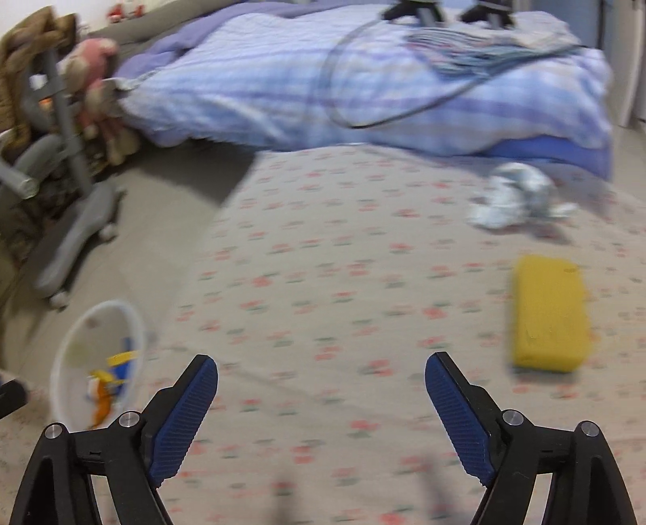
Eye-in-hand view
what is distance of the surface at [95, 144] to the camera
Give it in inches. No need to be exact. 48 inches
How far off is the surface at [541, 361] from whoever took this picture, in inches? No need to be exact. 6 inches
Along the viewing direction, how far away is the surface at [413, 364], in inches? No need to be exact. 8 inches
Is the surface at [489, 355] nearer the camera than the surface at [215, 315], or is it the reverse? the surface at [489, 355]
